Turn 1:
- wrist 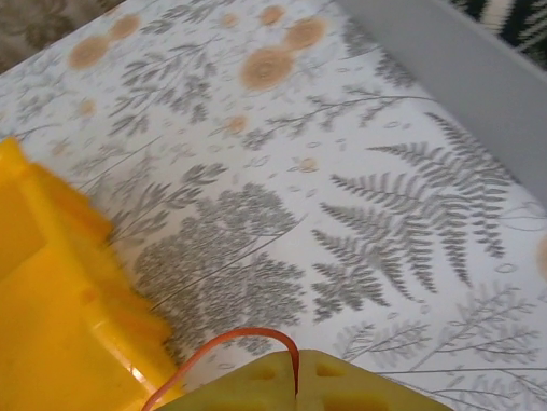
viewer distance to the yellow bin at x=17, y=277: 295 mm.
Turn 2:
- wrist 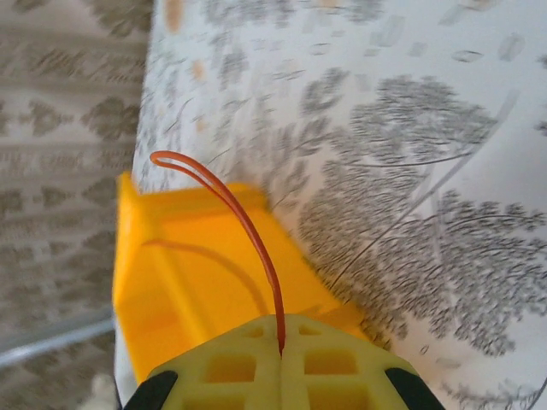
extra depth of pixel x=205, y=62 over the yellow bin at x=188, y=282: 108 mm.
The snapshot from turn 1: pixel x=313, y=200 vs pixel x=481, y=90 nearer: Pixel x=481, y=90.
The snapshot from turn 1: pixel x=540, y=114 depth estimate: 176 mm.
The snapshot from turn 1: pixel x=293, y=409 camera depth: 66 mm.
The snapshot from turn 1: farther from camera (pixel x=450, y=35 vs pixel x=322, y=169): Pixel x=322, y=169.
